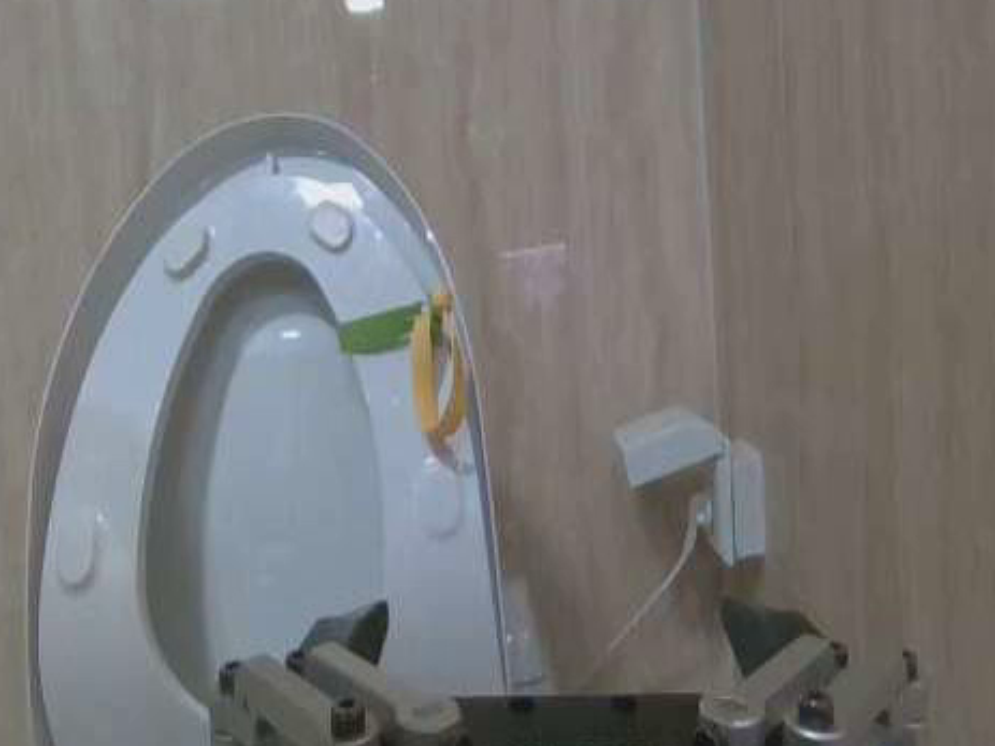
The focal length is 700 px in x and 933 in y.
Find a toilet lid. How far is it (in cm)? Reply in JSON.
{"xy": [239, 482], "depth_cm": 63.4}
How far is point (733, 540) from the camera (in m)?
0.804
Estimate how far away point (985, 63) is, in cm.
40.8
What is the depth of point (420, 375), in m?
0.571
